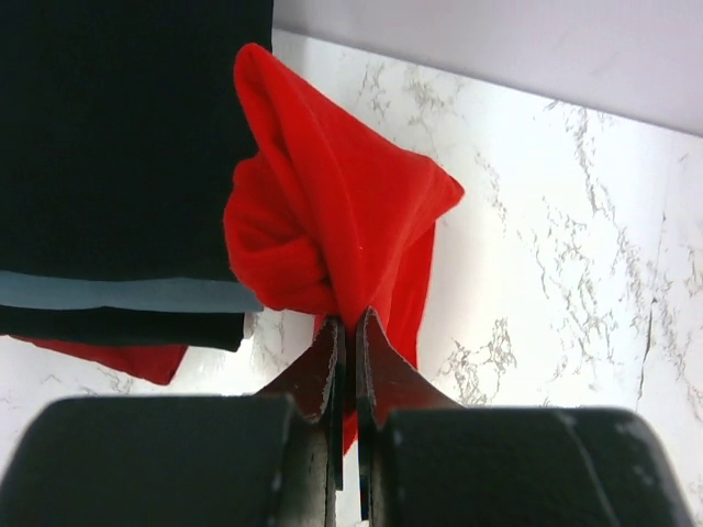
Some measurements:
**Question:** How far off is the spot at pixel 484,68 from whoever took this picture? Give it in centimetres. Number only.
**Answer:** 39

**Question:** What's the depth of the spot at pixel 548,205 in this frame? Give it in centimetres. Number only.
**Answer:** 41

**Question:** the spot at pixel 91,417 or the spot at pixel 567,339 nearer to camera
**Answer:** spot at pixel 91,417

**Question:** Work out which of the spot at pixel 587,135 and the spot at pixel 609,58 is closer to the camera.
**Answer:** spot at pixel 609,58

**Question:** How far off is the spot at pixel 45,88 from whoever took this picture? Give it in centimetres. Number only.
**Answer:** 25

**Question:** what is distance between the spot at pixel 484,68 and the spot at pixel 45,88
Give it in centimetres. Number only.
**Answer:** 34

